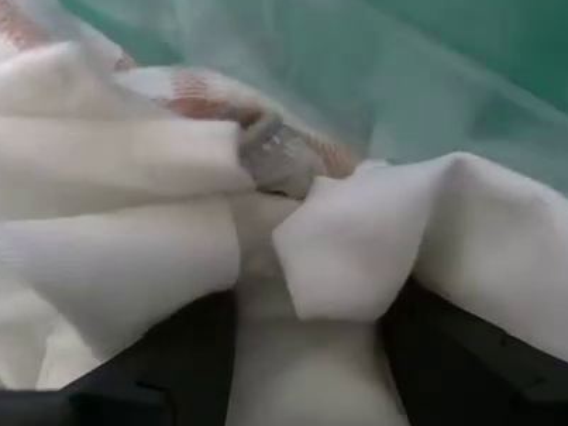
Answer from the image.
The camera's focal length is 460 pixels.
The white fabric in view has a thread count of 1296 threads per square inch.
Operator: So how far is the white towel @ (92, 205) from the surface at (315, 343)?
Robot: Best guess: 53 millimeters.
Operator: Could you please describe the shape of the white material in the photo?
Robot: It is irregular, with soft, rounded folds and creases.
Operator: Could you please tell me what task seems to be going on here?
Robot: The gripper seems to be handling or picking up white fabric.
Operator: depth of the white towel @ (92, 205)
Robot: It's 86 millimeters away.
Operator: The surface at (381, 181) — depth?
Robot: It's roughly 88 millimeters from the lens.
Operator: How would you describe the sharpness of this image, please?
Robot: Soft and somewhat blurry
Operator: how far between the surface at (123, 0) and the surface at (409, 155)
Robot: That's roughly 106 millimeters.
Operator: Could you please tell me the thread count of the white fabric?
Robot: 1296 threads per square inch
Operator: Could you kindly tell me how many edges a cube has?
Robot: 12 edges
